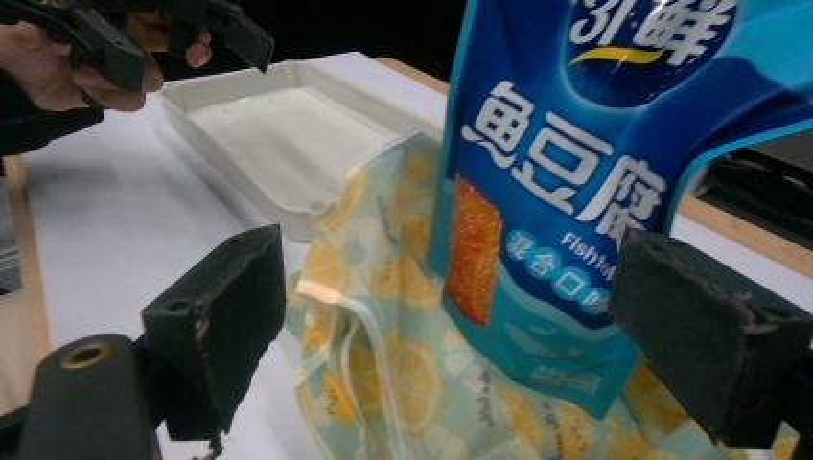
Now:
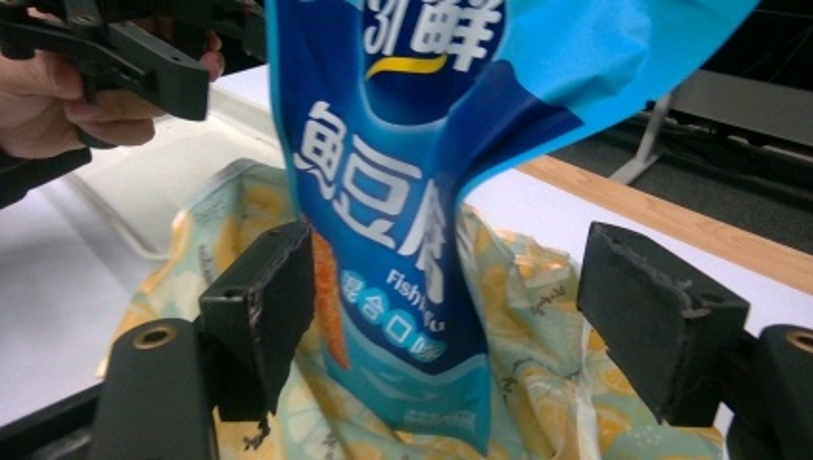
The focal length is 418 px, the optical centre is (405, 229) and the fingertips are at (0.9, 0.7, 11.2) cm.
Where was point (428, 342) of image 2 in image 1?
[603, 295]
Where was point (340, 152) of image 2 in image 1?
[524, 127]
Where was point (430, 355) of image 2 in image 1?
[600, 308]
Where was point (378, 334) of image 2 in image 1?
[544, 288]
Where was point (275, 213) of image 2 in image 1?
[415, 181]
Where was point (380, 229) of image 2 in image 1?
[562, 195]
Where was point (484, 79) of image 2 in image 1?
[705, 73]
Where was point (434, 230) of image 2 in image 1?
[641, 196]
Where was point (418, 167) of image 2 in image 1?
[611, 145]
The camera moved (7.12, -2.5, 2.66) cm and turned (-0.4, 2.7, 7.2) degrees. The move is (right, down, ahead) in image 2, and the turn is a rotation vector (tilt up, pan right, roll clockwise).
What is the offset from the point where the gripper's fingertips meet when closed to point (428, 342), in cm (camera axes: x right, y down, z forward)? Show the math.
Match in image 1: (603, 295)
Lens distortion: small
Without the rotation = (603, 295) rotated by (0.4, -2.7, -7.2) degrees = (586, 267)
Disparity in x = 586 - 428 = 158 px
Pixels from centre = 586 - 405 = 181 px
Depth = (focal length · move right - pixels from centre · move ahead) / disparity = (418 · 7.12 - 181 · 2.66) / 158 = (2976.16 - 481.46) / 158 = 2494.7 / 158 = 15.8 cm
Right of the camera = (x - centre x) · depth / focal length = (428 - 405) · 15.8 / 418 = 0.9 cm
Down from the camera = (y - centre y) · depth / focal length = (342 - 229) · 15.8 / 418 = 4.3 cm
From the fingertips = (right, down, depth) - fingertips = (0.9, 4.3, 15.8) - (0.9, 0.7, 11.2) = (0.0, 3.6, 4.6) cm
Would the fingertips close on that exact spot? no
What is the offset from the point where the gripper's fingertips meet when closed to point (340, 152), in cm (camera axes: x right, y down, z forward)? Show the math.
Match in image 1: (524, 127)
Lens distortion: small
Without the rotation = (524, 127) rotated by (0.4, -2.7, -7.2) degrees = (490, 112)
Disparity in x = 490 - 340 = 150 px
Pixels from centre = 490 - 405 = 85 px
Depth = (focal length · move right - pixels from centre · move ahead) / disparity = (418 · 7.12 - 85 · 2.66) / 150 = (2976.16 - 226.1) / 150 = 2750.06 / 150 = 18.3 cm
Right of the camera = (x - centre x) · depth / focal length = (340 - 405) · 18.3 / 418 = -2.8 cm
Down from the camera = (y - centre y) · depth / focal length = (152 - 229) · 18.3 / 418 = -3.4 cm
From the fingertips = (right, down, depth) - fingertips = (-2.8, -3.4, 18.3) - (0.9, 0.7, 11.2) = (-3.7, -4.1, 7.1) cm
Would the fingertips close on that exact spot? no
